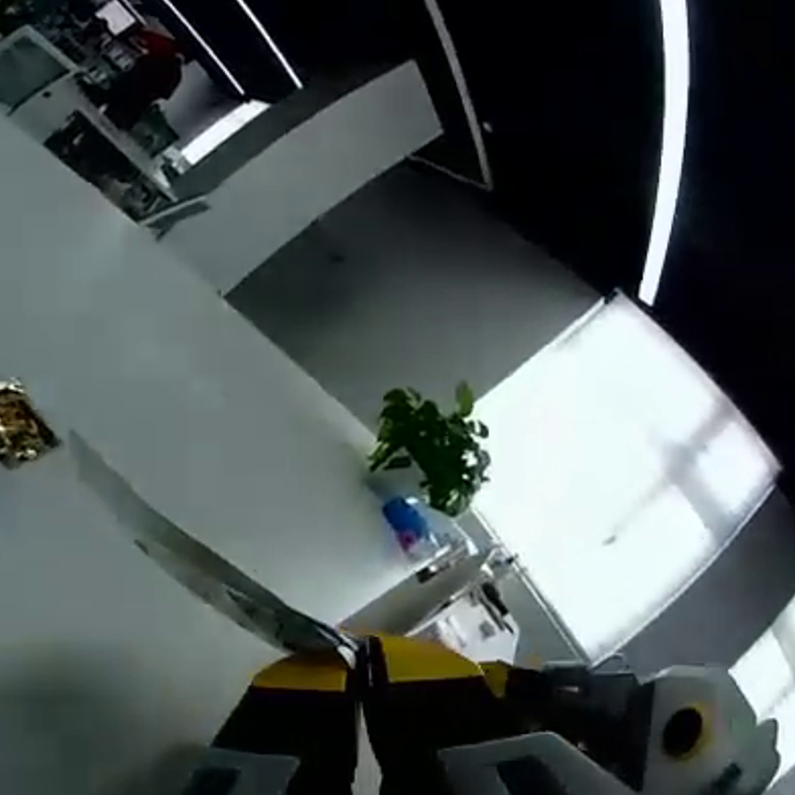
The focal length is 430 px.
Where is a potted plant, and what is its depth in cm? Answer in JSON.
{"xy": [424, 441], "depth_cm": 110.1}
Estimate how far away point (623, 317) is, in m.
2.539
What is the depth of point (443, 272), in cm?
309.1
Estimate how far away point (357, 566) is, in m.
0.609
